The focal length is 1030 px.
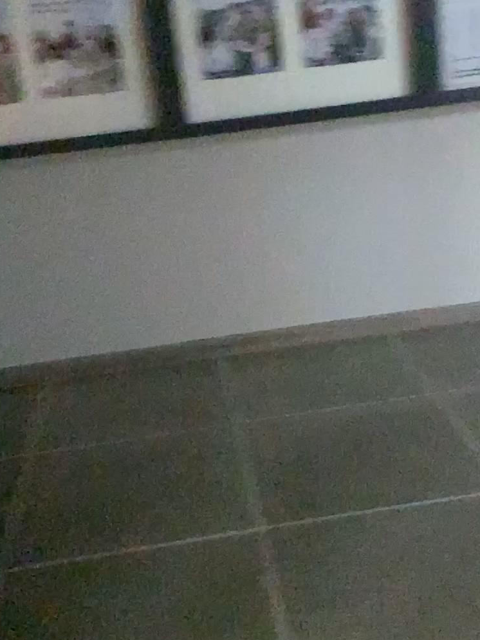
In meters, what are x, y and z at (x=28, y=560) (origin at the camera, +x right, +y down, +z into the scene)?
(-0.55, 0.62, 2.74)

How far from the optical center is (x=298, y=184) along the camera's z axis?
3.92 metres

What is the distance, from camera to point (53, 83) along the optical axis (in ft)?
12.1

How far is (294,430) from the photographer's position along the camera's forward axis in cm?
329

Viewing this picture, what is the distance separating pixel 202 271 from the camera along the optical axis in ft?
13.1

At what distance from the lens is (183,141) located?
151 inches

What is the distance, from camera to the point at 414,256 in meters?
4.06

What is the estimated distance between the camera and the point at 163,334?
4.03 metres

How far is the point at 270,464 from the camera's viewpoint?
3094mm

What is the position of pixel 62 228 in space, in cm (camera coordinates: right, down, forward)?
(-66, -35, 386)

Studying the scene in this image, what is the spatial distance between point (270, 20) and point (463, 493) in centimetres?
188

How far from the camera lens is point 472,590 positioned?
2383 mm

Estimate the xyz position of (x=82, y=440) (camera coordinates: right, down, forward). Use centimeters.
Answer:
(-51, 39, 340)
